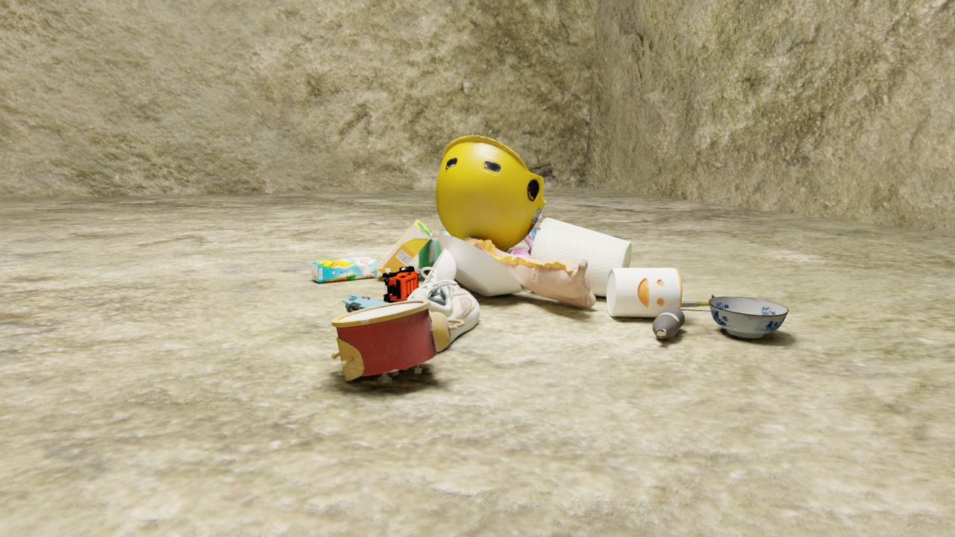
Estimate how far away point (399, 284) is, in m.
1.16
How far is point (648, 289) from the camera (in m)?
1.07
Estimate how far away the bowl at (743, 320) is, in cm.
104.2
